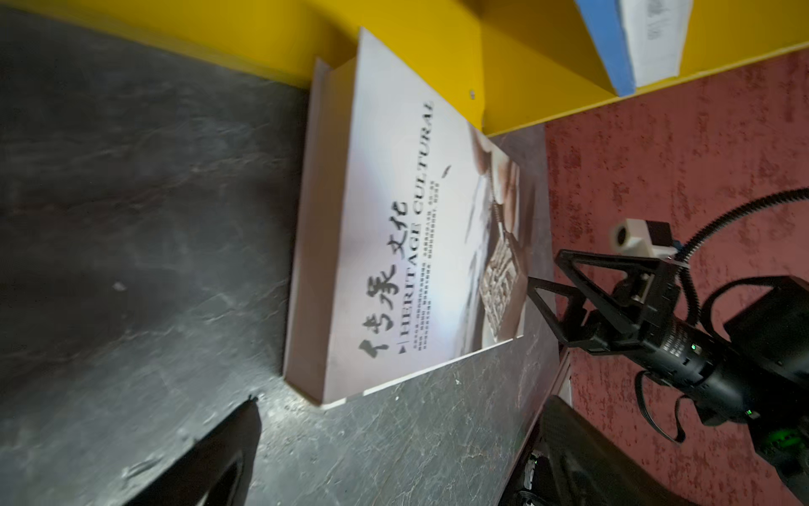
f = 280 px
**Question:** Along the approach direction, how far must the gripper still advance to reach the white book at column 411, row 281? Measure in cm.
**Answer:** ~8.6 cm

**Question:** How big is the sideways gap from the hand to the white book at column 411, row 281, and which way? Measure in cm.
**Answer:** right: 0.6 cm

